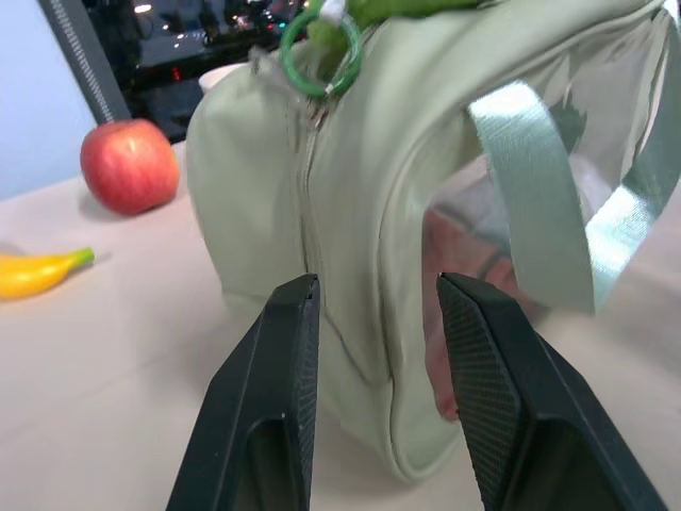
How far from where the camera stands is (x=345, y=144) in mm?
123

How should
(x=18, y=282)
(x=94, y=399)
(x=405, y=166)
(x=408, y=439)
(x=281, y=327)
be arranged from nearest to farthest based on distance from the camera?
(x=281, y=327) → (x=405, y=166) → (x=408, y=439) → (x=94, y=399) → (x=18, y=282)

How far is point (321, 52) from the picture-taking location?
138 mm

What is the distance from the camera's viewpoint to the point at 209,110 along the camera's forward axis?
0.162m

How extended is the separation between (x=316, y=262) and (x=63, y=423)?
185 millimetres

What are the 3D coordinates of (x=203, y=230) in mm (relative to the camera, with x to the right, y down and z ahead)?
(-61, -12, 186)

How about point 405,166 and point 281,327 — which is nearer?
point 281,327

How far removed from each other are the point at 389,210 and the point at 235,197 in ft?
0.270

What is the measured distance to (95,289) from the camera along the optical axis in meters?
0.317

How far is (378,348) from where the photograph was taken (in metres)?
0.121

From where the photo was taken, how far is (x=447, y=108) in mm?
114

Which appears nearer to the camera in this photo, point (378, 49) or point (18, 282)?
point (378, 49)

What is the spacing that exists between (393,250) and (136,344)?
0.705 ft

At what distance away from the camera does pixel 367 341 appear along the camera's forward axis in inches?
4.82

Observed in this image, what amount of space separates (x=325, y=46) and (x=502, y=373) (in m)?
0.118

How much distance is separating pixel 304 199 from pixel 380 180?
38mm

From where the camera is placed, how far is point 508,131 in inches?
4.58

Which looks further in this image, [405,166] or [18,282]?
[18,282]

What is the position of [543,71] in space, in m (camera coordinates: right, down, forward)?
(0.062, -0.057, 0.128)

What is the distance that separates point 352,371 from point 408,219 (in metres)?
0.052

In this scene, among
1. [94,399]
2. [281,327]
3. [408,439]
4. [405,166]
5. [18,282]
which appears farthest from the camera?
[18,282]

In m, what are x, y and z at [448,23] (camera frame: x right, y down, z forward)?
(0.033, -0.071, 0.126)

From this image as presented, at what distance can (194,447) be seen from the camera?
0.200 ft
